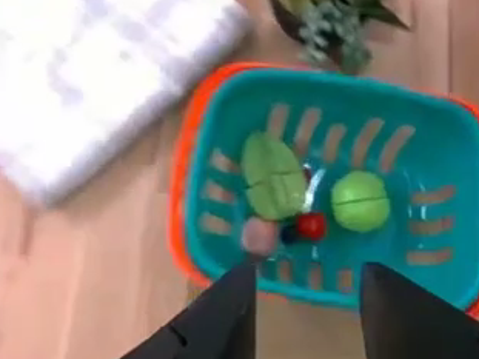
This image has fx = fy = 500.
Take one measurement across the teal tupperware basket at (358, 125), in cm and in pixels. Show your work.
Actual size ≈ 16.1 cm
Edges: (325, 303), (354, 77)
Size in the image = √((354 - 325)² + (303 - 77)²) = 228 px
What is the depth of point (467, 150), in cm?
38.5
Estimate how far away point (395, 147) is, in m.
0.436
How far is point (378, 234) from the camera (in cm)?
43.8
